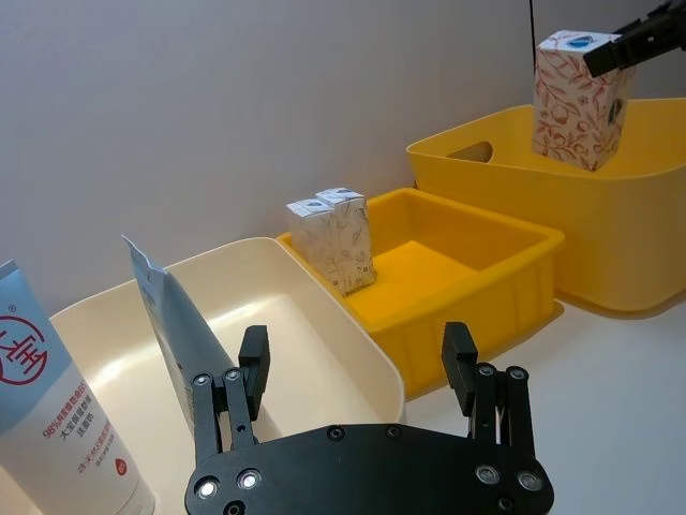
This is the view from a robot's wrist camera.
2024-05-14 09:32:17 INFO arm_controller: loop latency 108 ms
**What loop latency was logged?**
108 ms

**Pixel (371, 361) is how far from the camera? Give it in mm. Just the number.**
253

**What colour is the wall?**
The wall is grey.

**is pixel (468, 122) nearer to camera compared to pixel (319, 260)**
No

**depth from camera for pixel (45, 364)
Give it in mm. Just the number.**
230

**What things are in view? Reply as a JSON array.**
["cream bin", "yellow bins", "patterned boxes", "white and blue packages", "black robot grippers", "white surface", "grey wall"]

**Relative to the camera, is the cream oval plastic bin at pixel (220, 259) nearer than pixel (470, 385)?**
No

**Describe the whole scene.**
Plastic bins stand on a white surface against a plain grey wall, with packages and small patterned boxes in some of them. A black gripper is open in the foreground. At the upper right, another black gripper holds a patterned box over a bin.

